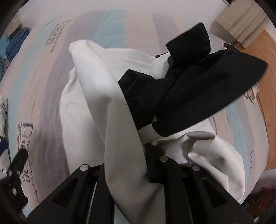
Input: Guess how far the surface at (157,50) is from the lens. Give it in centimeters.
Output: 38.3
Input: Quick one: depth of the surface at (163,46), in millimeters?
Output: 401
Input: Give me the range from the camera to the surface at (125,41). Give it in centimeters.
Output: 37.3
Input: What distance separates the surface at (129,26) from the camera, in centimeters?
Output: 40.6
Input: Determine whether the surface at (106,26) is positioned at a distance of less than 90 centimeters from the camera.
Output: yep
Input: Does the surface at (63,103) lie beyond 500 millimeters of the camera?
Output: nope
